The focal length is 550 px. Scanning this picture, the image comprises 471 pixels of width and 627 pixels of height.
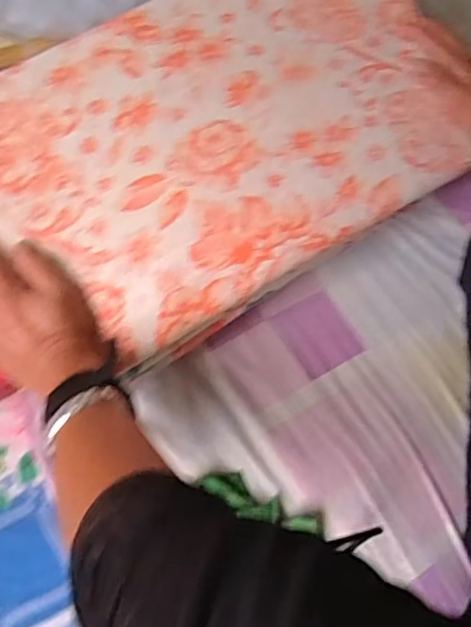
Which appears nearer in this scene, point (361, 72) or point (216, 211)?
point (216, 211)

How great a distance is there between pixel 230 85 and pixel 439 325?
0.306m

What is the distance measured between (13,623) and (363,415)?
34.4 centimetres

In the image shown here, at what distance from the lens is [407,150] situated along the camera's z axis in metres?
0.510

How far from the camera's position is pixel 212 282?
46.9 cm

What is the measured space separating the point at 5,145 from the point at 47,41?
0.518ft

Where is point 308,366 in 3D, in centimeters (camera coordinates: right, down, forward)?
(7.0, 4.9, 53.2)

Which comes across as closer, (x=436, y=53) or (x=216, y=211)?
(x=216, y=211)

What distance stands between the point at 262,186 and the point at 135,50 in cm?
18.1

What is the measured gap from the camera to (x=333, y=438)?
513 mm

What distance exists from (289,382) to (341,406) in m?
0.052

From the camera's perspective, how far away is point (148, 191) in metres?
0.475

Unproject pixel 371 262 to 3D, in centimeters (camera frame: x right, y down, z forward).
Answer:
(13.9, -5.3, 55.9)

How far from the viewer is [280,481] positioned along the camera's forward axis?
0.498 meters

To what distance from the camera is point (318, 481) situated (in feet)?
1.639

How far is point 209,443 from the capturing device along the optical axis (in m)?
0.503

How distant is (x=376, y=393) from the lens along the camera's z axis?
52.5 centimetres

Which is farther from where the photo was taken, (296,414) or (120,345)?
(296,414)

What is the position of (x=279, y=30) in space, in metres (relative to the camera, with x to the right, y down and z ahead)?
(0.044, -0.283, 0.521)

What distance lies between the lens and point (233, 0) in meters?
0.515

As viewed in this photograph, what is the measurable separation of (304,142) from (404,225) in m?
0.153
